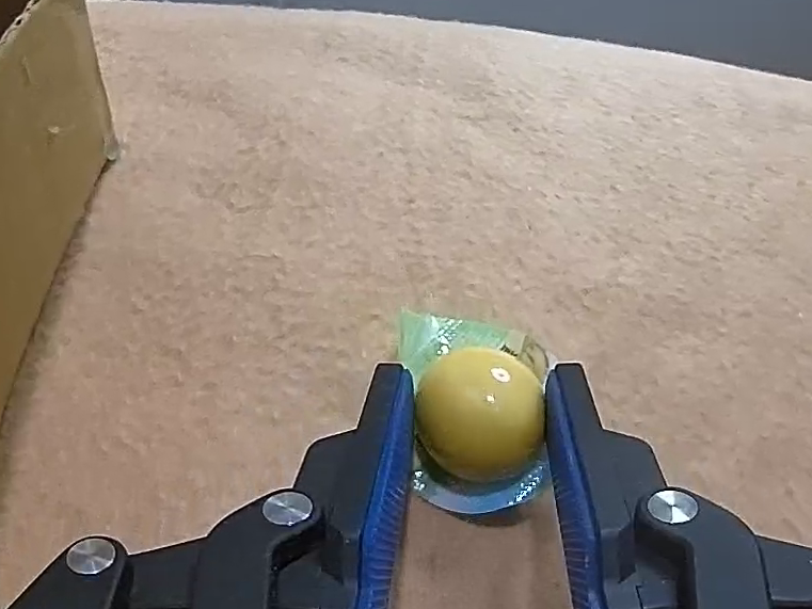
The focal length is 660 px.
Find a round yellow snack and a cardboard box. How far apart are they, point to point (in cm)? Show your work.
Round yellow snack: pixel (477, 399), depth ≈ 11.2 cm
Cardboard box: pixel (26, 187), depth ≈ 11.4 cm
Gap in the image plane ≈ 10.3 cm
Depth gap = 11.4 - 11.2 = 0.2 cm
Distance = √(gap in the image plane² + depth gap²) = √(10.3² + 0.2²) = 10.3 cm
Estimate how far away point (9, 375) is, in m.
0.111
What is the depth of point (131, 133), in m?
0.172
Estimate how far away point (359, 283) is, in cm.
15.4
